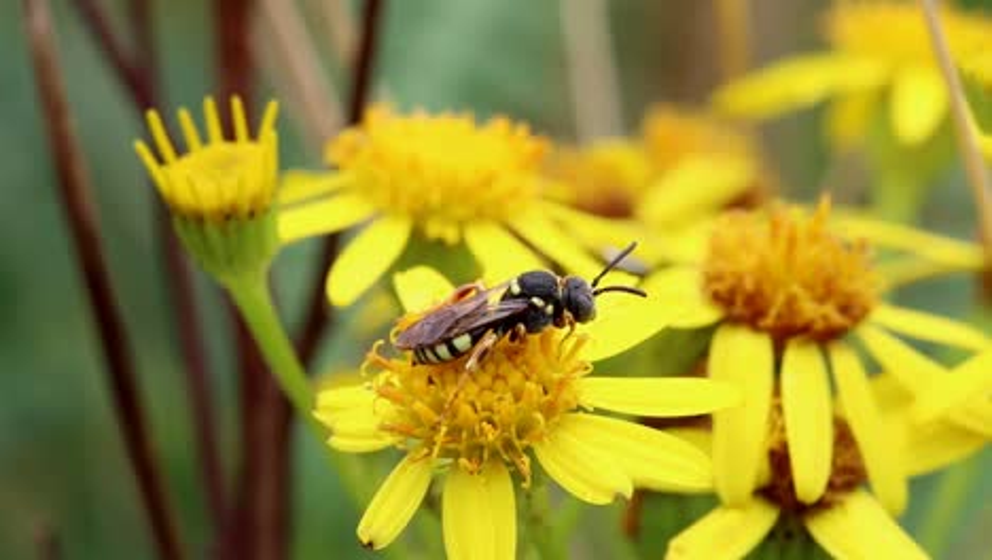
measured depth of the yellow flower at (x=433, y=198) (mm) = 111
the wasp z distance from camera (mm) = 97
the flower disc florets at (x=482, y=399) range from camera (mm) = 97
